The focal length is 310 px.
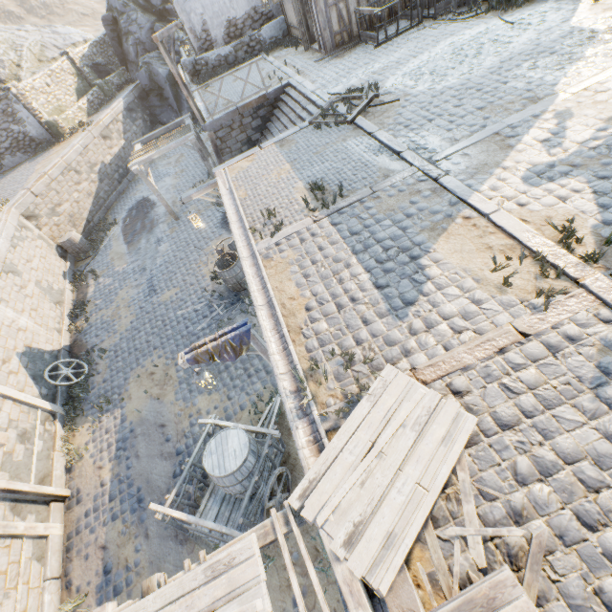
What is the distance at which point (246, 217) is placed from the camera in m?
7.63

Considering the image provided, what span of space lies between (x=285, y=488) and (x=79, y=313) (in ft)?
38.9

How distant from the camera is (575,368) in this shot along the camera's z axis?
11.6 ft

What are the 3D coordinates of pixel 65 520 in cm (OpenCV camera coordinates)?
(-624, 557, 794)

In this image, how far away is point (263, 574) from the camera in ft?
10.2

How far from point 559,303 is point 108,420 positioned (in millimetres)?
11424

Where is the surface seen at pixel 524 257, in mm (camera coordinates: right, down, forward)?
(3219, -711, 4508)

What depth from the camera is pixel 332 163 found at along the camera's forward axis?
25.8 ft

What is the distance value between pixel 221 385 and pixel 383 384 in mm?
6148

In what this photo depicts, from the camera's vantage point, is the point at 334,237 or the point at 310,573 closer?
the point at 310,573

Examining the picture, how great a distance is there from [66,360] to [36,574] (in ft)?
20.8

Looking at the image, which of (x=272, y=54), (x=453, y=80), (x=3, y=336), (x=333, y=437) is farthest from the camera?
(x=272, y=54)

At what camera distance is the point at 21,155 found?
1964 cm

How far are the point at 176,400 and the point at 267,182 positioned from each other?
6.81 meters

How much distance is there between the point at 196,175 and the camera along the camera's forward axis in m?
18.1

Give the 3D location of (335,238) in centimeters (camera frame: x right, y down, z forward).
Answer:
(58, -135, 611)

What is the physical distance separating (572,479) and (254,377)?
7.01 metres

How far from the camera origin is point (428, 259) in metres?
5.08

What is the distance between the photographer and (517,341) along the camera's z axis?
3.88 meters

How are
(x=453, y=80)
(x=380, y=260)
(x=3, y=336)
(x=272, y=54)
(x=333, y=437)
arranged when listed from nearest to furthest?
1. (x=333, y=437)
2. (x=380, y=260)
3. (x=453, y=80)
4. (x=3, y=336)
5. (x=272, y=54)

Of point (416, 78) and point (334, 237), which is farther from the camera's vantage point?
point (416, 78)

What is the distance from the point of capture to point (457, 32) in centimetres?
1022

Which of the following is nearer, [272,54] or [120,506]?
[120,506]
